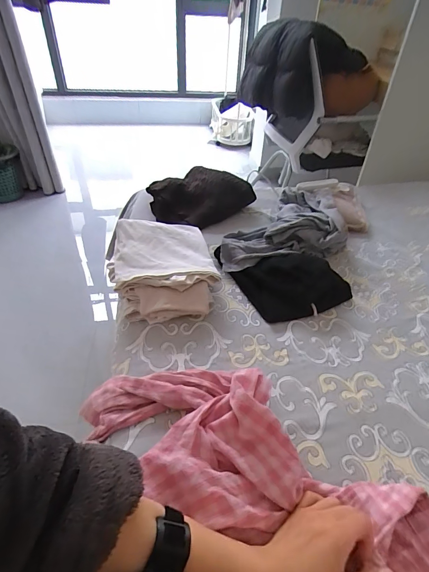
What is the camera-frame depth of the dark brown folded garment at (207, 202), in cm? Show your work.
Opposite edges: (155, 219), (251, 185)
Real size parallel to the image plane ≈ 29.0 cm
Size in the image = √((251 - 155)² + (219 - 185)²) = 102 px
Focal length ≈ 340 px
Distance from the camera = focal length · real size / size in the image = 340 · 29.0 / 102 = 96.7 cm
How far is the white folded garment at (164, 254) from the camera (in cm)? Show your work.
Opposite edges: (108, 267), (213, 260)
Real size parallel to the image plane ≈ 22.4 cm
Size in the image = √((213 - 108)² + (267 - 260)²) = 105 px
Distance from the camera = focal length · real size / size in the image = 340 · 22.4 / 105 = 72.5 cm
